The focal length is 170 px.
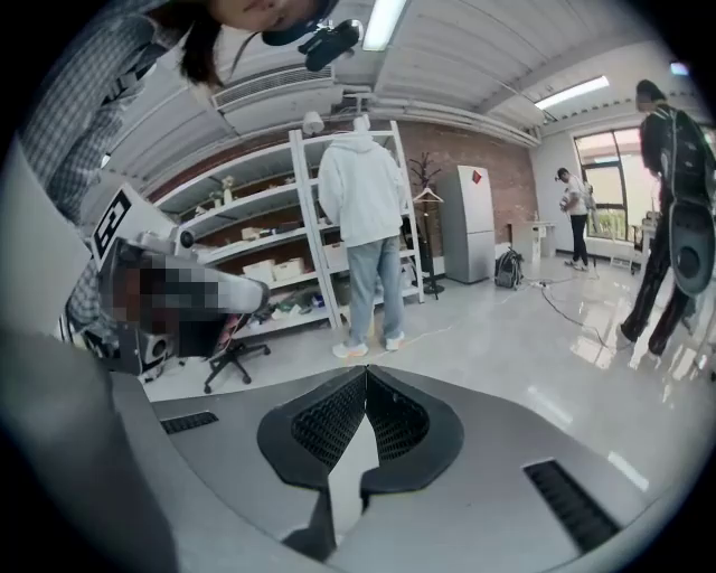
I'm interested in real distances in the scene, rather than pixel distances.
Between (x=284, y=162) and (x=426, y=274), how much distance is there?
7.770 feet

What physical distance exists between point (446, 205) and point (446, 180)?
1.060 ft

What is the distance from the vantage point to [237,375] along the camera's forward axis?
1162 mm

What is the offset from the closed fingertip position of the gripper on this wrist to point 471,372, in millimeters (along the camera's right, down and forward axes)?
(632, 433, 731)

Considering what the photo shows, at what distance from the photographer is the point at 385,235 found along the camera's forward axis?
39.71 inches

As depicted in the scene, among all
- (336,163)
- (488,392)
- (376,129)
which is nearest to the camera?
(488,392)

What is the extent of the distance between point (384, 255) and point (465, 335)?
0.86 m

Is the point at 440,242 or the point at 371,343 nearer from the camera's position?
the point at 371,343

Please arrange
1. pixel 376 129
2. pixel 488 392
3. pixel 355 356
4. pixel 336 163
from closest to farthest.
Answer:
pixel 488 392
pixel 336 163
pixel 355 356
pixel 376 129

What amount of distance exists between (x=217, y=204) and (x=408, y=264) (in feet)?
7.59

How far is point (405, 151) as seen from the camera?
199.6 centimetres

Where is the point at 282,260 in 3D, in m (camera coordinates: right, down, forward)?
(-1.041, -0.361, 2.053)

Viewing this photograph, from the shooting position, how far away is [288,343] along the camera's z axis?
1.58 m

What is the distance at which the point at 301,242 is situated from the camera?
2050 mm

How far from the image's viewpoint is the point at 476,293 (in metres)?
1.76

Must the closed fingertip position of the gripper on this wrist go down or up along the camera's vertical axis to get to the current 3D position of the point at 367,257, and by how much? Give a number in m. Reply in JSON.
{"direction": "up", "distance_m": 0.241}

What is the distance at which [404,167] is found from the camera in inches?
56.64

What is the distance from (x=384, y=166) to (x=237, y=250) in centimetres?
146.2

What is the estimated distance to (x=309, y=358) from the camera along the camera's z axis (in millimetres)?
1295

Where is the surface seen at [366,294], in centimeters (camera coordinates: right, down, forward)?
(1.8, 4.3, 111.2)

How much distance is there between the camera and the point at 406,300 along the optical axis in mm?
2012

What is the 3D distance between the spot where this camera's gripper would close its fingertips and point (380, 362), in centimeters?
111.6

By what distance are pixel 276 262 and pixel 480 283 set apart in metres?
2.68

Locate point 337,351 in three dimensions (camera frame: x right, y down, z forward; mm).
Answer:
(-205, 495, 1273)

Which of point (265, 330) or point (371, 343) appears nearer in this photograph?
point (371, 343)

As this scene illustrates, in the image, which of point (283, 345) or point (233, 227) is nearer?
point (283, 345)

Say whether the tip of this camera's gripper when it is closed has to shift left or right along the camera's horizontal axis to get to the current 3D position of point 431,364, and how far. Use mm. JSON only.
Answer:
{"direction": "right", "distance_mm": 434}
